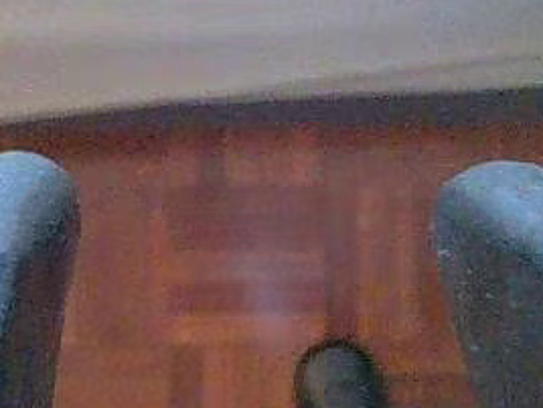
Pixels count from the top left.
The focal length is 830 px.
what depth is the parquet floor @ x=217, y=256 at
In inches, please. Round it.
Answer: Approx. 26in
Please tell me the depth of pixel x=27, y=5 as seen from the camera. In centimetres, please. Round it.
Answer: Approx. 26cm
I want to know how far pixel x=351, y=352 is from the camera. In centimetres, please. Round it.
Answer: Approx. 65cm
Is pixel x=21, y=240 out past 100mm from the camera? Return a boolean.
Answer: False
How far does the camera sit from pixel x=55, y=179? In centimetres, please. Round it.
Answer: Approx. 9cm
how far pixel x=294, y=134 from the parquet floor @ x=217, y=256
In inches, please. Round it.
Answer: Approx. 4in
